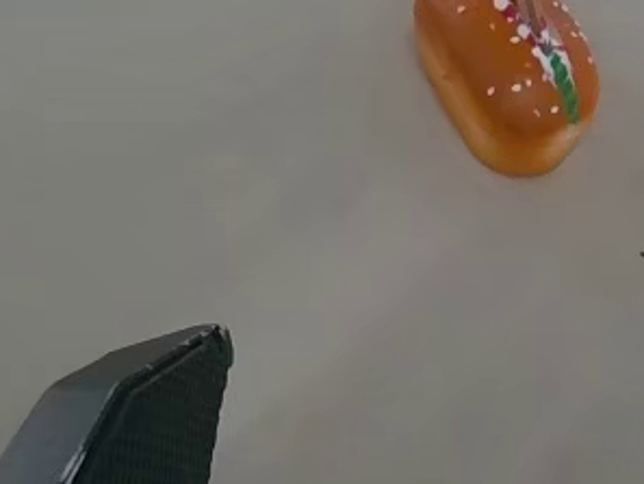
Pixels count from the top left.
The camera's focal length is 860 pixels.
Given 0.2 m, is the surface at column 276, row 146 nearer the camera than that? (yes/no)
No
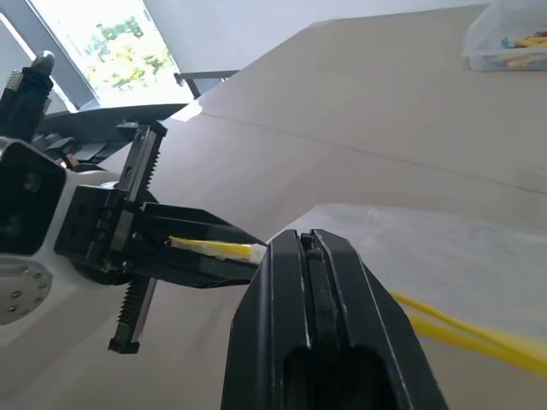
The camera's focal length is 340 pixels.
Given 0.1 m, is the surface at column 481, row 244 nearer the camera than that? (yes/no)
No
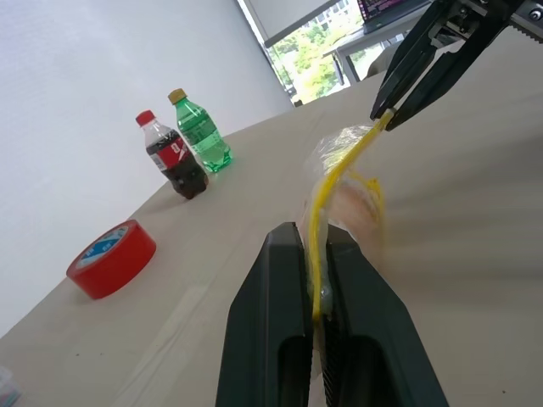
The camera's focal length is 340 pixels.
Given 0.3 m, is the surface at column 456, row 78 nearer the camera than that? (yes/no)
Yes
